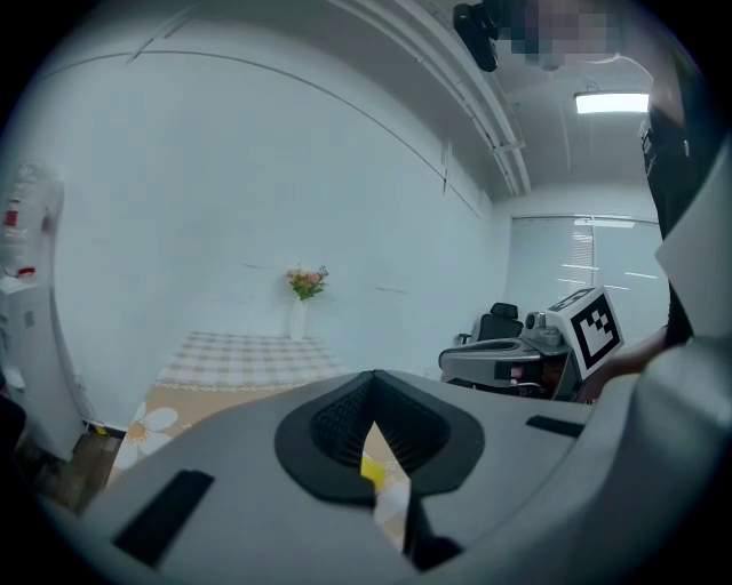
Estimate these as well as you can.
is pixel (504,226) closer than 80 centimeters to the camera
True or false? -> false
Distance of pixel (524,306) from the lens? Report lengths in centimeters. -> 180.4 centimeters
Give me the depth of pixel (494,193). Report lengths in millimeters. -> 2146 millimeters
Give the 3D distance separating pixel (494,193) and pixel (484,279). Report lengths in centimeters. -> 140.7 centimeters
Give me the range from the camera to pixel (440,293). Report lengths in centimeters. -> 149.8 centimeters
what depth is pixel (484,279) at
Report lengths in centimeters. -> 211.7 centimeters
